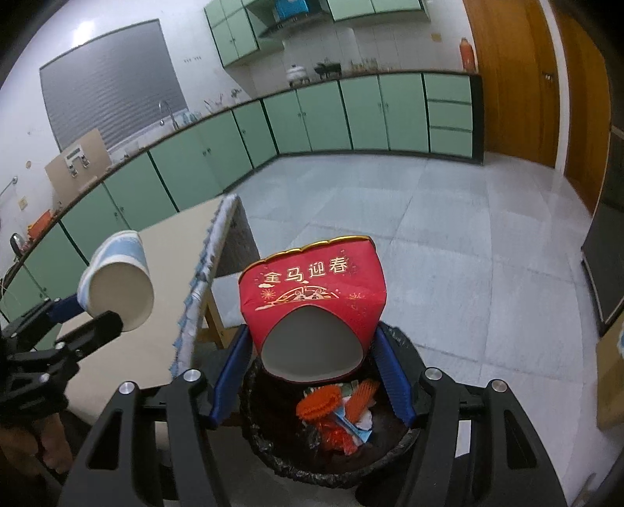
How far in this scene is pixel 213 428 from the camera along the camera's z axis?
6.5 cm

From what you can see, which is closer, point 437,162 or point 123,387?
point 123,387

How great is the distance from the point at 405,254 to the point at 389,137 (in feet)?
4.410

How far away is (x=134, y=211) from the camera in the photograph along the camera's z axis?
4.680 ft

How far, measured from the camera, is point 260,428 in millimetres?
361

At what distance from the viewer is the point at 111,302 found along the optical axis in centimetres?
11.3

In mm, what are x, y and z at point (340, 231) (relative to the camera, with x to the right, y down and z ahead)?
(147, -181, 1238)

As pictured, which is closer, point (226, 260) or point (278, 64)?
point (226, 260)

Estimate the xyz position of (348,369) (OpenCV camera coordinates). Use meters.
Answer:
(0.020, 0.058, 0.124)

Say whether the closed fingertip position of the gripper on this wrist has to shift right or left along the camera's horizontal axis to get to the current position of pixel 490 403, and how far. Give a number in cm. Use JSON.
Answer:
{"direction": "right", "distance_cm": 6.1}

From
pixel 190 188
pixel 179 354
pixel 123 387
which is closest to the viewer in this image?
pixel 123 387

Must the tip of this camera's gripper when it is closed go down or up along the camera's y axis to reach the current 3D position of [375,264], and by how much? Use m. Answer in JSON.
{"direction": "up", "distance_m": 0.037}

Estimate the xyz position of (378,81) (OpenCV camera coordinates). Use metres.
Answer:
(0.533, -1.484, 1.456)

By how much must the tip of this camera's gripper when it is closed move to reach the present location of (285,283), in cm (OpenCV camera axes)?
(-1.6, -2.6, 0.6)

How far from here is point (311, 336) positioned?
4.74 inches

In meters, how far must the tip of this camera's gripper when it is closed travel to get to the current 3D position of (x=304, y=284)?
0.027

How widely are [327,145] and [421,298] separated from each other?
6.270 feet

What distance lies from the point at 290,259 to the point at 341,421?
50.4cm

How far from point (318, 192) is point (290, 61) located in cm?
195.9

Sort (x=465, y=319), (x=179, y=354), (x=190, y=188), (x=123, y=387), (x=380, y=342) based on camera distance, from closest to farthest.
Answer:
(x=123, y=387) → (x=380, y=342) → (x=179, y=354) → (x=465, y=319) → (x=190, y=188)

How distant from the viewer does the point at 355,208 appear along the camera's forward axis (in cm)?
136.1

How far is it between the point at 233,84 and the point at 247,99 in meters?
0.298

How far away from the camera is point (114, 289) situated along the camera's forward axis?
11.4 cm

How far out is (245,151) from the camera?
2.171 m

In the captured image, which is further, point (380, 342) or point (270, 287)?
point (270, 287)

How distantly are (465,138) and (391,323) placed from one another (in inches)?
64.52

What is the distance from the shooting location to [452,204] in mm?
1186
